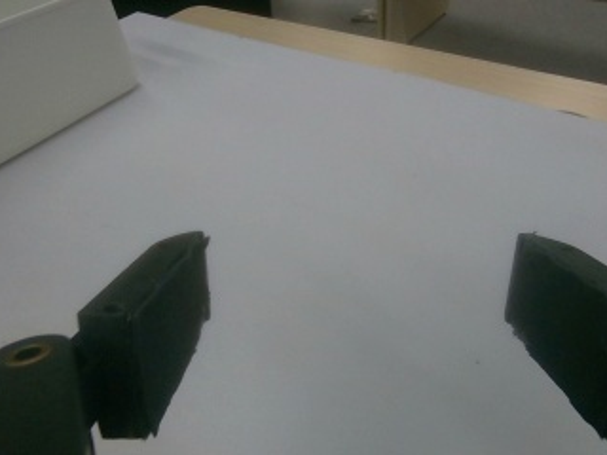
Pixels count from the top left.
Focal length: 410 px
### Camera distance of the point at x=391, y=173?
292 mm

### Who's farther from the camera here, the point at x=18, y=304 or the point at x=291, y=50?
the point at x=291, y=50

### Quick one: depth of the point at x=465, y=31?
1875 mm

### Quick one: the point at x=431, y=285 or the point at x=110, y=258, which is farther out from the camera?
the point at x=110, y=258

